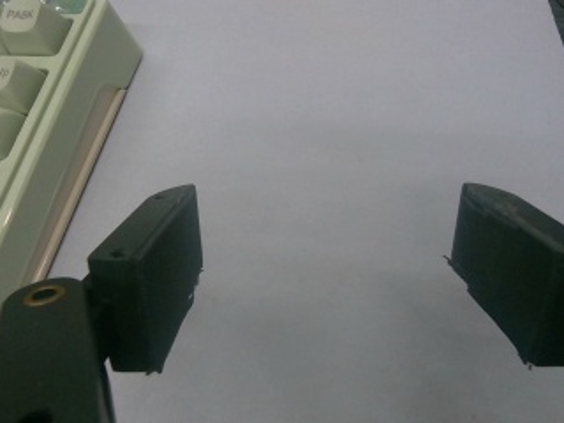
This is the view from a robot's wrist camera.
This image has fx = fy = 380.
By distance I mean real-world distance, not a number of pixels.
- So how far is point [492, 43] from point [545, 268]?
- 0.140 m
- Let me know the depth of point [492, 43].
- 0.168 m
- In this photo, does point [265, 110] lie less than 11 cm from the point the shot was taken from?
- no
